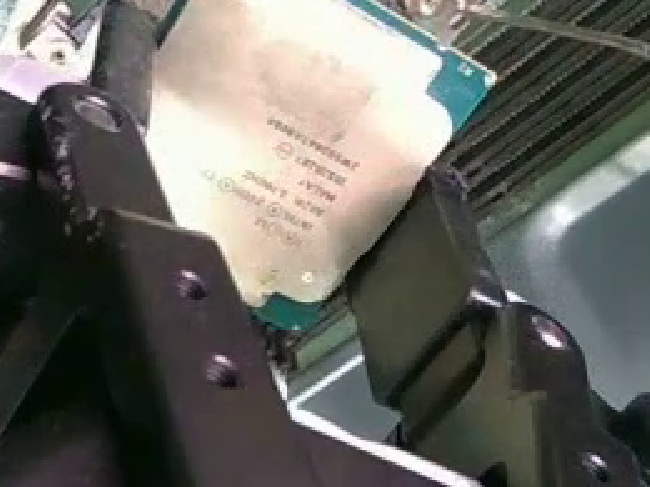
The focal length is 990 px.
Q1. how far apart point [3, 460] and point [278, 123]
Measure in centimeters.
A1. roughly 7.7 cm

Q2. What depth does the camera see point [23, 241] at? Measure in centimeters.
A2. roughly 10.4 cm

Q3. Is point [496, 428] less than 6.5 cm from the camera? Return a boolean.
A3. false

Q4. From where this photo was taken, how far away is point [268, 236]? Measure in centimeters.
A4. roughly 14.7 cm

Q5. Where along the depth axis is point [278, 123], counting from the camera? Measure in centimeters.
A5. roughly 13.8 cm

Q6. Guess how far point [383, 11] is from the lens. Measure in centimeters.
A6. roughly 13.6 cm

